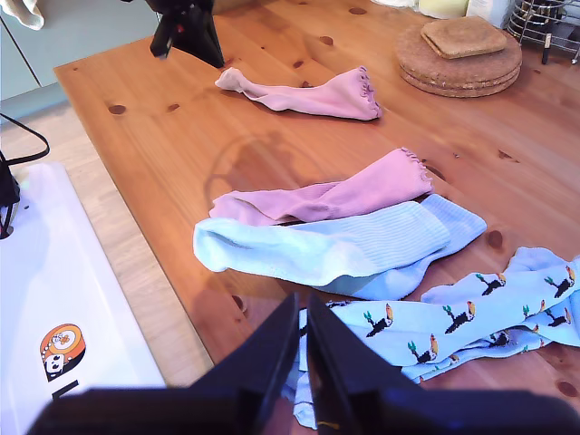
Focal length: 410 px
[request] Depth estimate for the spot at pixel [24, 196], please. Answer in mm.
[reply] 477
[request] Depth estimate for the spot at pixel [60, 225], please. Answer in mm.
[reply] 445
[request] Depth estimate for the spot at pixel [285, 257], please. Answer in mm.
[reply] 338
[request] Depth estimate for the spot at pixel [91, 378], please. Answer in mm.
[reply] 328
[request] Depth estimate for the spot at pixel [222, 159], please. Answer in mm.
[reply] 527
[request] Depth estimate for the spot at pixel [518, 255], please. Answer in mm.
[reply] 390
